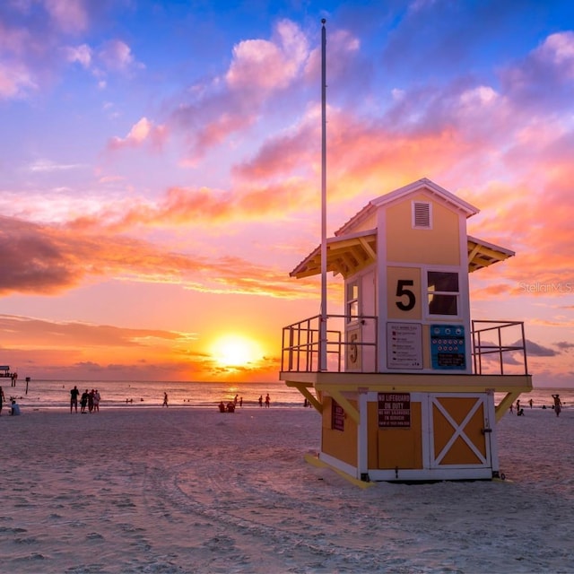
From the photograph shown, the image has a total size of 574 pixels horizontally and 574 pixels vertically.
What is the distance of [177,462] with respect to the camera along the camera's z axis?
17.2 metres

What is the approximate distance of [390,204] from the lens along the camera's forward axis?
15141 mm

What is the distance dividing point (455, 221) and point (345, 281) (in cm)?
419

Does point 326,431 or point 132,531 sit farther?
point 326,431

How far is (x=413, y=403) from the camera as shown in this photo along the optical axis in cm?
1415

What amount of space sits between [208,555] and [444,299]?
9.73m

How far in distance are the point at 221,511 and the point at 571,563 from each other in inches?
243

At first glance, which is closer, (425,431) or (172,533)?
(172,533)

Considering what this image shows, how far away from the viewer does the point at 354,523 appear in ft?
32.7

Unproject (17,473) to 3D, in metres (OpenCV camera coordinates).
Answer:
(-7.31, 5.08, 14.60)

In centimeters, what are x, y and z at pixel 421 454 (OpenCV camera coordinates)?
(349, 433, 1391)

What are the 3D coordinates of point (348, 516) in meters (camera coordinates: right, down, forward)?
(1.20, 4.48, 10.51)

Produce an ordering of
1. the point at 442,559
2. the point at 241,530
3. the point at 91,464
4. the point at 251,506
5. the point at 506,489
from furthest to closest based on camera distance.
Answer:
1. the point at 91,464
2. the point at 506,489
3. the point at 251,506
4. the point at 241,530
5. the point at 442,559

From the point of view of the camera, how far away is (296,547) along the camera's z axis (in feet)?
27.9

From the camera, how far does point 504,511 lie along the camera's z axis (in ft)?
36.3

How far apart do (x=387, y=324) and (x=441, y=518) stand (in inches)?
214

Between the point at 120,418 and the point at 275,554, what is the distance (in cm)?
3134

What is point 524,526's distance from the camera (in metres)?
9.91

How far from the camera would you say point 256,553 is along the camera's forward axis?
26.8 feet

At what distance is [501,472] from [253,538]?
9.58 metres

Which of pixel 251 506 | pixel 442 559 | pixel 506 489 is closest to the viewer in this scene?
pixel 442 559

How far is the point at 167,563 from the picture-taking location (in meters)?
7.73

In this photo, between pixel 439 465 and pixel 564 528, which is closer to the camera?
pixel 564 528
